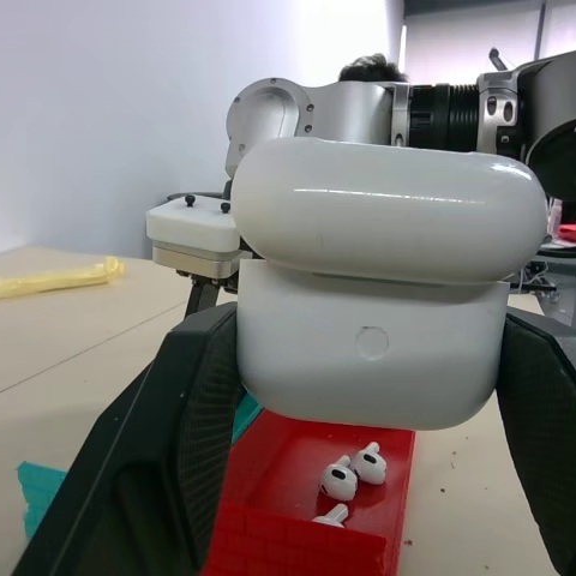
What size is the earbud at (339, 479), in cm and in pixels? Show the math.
Real span ≈ 2.1 cm
Edges: (339, 460), (339, 499)
Apparent span = 499 - 460 = 39 px
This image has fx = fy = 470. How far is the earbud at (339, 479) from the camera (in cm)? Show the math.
Depth = focal length × real span / apparent span = 470 × 2.1 / 39 = 25.3 cm
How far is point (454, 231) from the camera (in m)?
0.075
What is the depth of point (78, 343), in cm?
43.2
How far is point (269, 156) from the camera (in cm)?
8.0
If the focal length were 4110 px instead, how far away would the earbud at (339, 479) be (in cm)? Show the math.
Depth = focal length × real span / apparent span = 4110 × 2.1 / 39 = 221.3 cm
